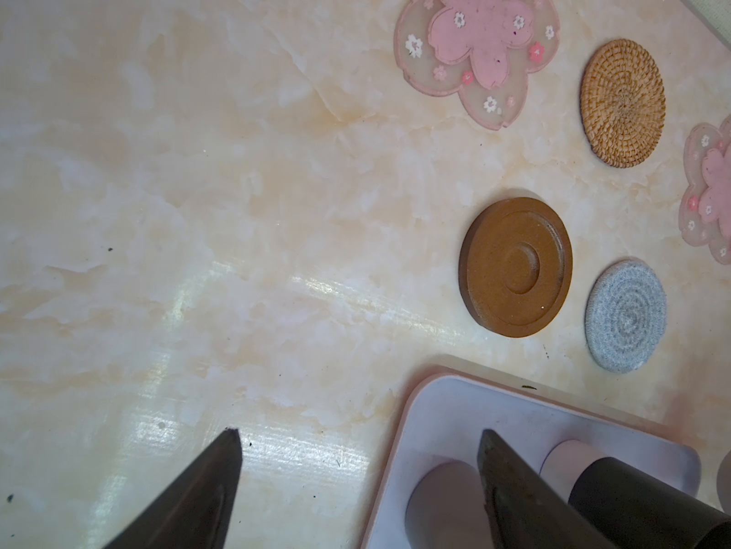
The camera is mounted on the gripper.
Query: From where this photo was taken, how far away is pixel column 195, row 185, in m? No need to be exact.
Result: Maybe 0.19 m.
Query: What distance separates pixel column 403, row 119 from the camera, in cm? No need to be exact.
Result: Around 23 cm.
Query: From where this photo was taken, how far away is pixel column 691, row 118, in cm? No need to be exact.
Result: That's 33 cm.
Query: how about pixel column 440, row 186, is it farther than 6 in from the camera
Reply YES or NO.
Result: YES.
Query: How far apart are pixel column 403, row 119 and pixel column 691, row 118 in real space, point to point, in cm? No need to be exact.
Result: The distance is about 34 cm.
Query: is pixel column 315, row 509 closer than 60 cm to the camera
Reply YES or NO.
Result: YES.
